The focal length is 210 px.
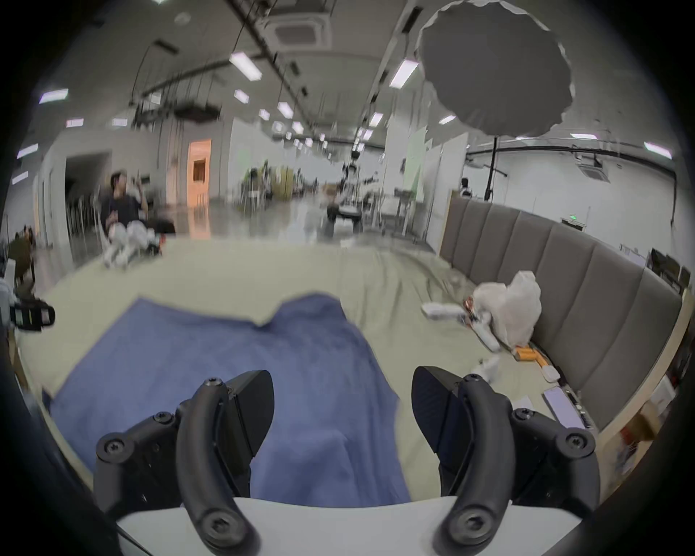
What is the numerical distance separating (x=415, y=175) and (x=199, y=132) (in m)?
6.949

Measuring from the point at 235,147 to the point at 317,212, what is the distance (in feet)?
12.804

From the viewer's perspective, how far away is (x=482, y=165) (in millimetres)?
6414

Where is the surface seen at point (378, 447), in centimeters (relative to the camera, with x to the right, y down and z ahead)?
(4.3, 23.6, 22.3)

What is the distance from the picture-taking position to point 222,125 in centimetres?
465.3

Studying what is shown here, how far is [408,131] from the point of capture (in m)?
4.665

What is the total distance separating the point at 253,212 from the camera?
466.1 centimetres

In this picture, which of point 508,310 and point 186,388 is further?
point 508,310

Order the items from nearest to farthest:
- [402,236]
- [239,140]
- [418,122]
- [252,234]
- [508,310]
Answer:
1. [508,310]
2. [252,234]
3. [402,236]
4. [418,122]
5. [239,140]

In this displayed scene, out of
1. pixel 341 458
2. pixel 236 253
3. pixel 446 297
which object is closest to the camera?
pixel 341 458

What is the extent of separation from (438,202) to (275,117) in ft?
20.992

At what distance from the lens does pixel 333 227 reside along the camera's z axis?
3735mm

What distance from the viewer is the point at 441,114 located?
4.755 m

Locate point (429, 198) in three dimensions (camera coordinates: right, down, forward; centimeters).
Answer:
(142.1, -139.6, 321.9)

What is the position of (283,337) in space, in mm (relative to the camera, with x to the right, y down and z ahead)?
(-133, 120, 399)

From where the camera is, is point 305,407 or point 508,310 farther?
point 508,310

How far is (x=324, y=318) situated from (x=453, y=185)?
2732 millimetres

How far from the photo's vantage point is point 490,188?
109.7 centimetres

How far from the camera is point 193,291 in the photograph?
0.498 metres

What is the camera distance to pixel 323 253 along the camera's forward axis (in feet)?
3.016

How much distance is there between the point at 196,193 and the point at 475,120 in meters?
7.617

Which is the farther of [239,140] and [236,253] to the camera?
[239,140]

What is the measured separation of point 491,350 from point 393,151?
5870 millimetres
